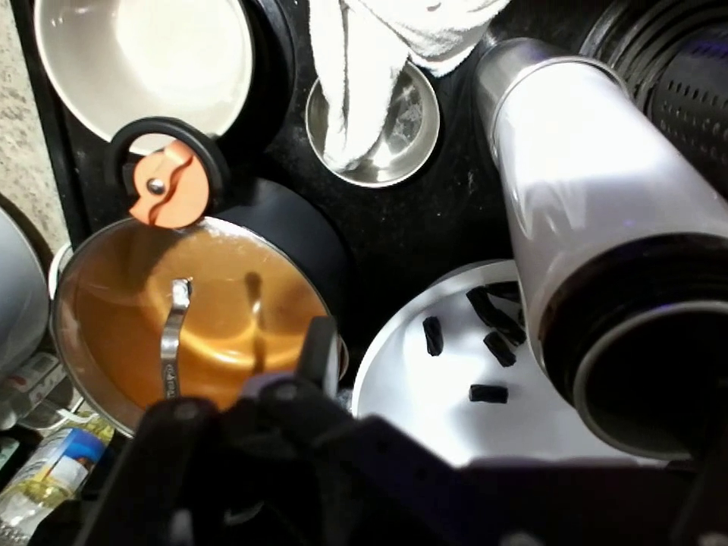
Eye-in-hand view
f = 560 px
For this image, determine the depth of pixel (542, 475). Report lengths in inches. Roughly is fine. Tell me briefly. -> Along the camera's viewing axis, pixel (542, 475) is 4 inches out.
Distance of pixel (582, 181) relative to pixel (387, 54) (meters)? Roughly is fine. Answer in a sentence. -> A straight line from pixel (387, 54) to pixel (582, 181) would be 0.28 meters long.
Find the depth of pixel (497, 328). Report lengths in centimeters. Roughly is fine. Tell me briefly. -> The z-distance from the camera to pixel (497, 328) is 56 centimeters.
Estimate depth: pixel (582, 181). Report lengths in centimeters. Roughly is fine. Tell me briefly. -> Measured from the camera, pixel (582, 181) is 18 centimeters away.
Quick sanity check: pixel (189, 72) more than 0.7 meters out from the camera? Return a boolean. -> False
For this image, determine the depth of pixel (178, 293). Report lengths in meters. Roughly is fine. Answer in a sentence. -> Relative to the camera, pixel (178, 293) sits at a depth of 0.40 meters.
